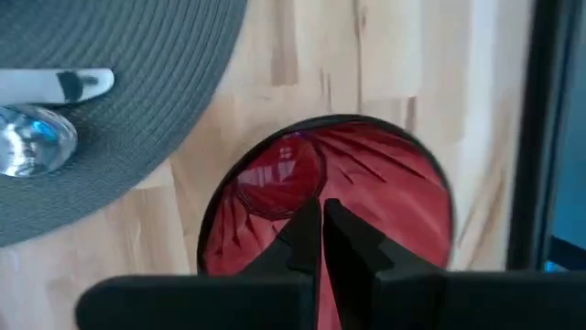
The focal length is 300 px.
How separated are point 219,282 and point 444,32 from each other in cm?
23.4

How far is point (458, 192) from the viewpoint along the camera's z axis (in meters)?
0.240

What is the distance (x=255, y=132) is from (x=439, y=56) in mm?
141

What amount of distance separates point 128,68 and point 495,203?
0.294 m

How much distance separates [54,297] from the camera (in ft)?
0.608

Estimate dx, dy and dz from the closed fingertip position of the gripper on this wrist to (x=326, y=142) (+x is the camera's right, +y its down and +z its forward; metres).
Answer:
(0.011, -0.033, 0.080)

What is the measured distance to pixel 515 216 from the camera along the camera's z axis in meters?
0.259

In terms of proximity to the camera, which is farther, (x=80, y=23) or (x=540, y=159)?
(x=540, y=159)

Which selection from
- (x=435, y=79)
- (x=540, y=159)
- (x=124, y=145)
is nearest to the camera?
(x=124, y=145)

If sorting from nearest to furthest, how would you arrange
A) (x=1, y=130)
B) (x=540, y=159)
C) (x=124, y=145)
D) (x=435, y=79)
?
(x=1, y=130) → (x=124, y=145) → (x=435, y=79) → (x=540, y=159)

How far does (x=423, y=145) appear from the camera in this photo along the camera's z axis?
8.55 inches

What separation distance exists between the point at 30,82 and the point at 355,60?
0.188 meters

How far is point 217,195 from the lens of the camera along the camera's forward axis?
193 mm

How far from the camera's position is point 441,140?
0.226m

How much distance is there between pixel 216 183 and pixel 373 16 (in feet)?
0.492

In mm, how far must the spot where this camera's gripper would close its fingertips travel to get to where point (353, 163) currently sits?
91

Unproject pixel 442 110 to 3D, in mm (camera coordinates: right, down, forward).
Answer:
(112, -41, 220)

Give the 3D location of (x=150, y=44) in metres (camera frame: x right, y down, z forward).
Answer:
(-0.081, -0.069, 0.167)

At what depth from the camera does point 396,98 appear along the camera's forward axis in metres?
0.210

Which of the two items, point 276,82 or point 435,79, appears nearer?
point 276,82

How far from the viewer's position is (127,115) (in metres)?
0.172

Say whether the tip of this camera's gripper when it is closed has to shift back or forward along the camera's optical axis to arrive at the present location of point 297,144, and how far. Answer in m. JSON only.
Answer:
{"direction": "forward", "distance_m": 0.078}

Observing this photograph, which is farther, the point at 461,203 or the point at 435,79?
the point at 461,203

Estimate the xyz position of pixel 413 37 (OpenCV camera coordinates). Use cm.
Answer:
(8.3, -8.9, 20.2)

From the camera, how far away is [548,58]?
22.3 centimetres

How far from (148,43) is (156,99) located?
0.031 m

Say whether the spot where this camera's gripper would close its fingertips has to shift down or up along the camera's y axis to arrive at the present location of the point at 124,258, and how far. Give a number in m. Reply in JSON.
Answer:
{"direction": "down", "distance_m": 0.042}
